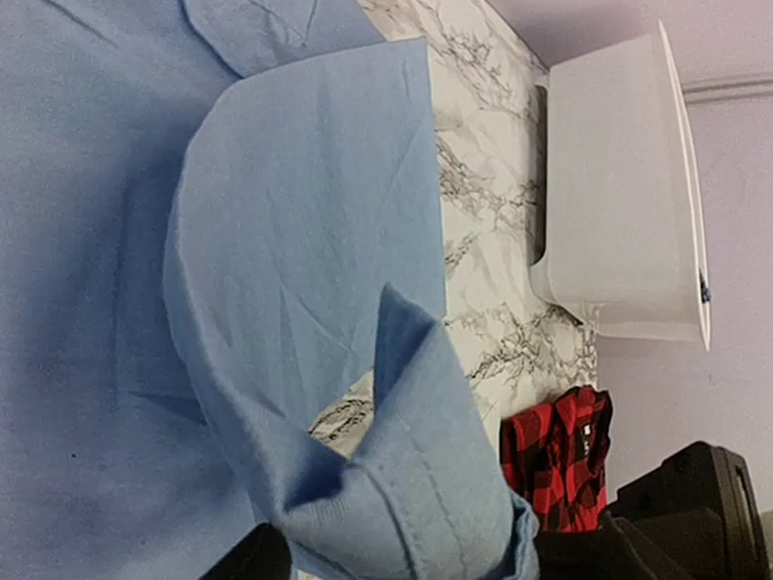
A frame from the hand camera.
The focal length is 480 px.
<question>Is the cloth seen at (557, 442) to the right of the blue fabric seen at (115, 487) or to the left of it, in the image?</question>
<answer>right</answer>
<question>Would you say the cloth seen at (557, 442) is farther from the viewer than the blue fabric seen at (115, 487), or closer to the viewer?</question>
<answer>farther</answer>
